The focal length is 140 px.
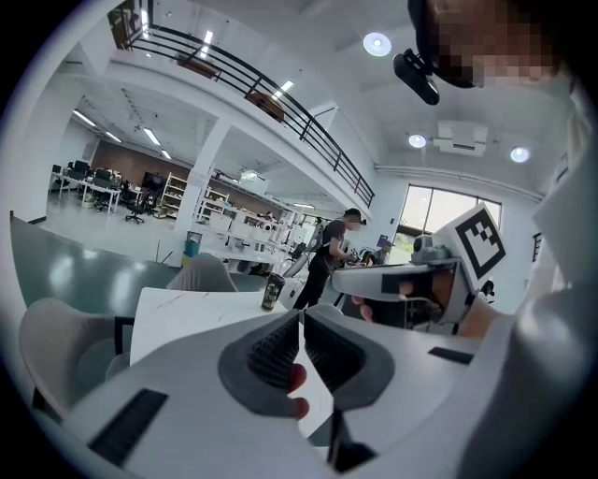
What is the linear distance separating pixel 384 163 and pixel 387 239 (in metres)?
2.97

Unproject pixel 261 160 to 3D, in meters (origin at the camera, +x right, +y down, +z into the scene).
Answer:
(-0.939, -2.011, 3.253)

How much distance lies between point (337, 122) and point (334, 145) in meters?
0.84

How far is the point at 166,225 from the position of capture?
12.459ft

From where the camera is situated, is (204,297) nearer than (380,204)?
Yes

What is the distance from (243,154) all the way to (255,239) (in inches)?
88.83

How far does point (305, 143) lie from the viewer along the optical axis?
2.66 meters

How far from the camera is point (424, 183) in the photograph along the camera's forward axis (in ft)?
12.69

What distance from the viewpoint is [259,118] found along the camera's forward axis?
1.79 m

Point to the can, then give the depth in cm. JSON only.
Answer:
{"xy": [272, 292], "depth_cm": 64.8}

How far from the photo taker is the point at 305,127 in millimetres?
2537

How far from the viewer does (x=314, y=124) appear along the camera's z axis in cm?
273.5

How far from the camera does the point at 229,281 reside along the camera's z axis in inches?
37.05

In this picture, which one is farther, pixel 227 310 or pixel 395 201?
pixel 395 201

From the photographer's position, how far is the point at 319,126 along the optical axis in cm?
269.2

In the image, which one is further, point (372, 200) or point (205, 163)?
point (372, 200)

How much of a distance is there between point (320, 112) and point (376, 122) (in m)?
1.79

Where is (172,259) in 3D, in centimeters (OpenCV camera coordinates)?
(-185.5, 29.6, 167.0)
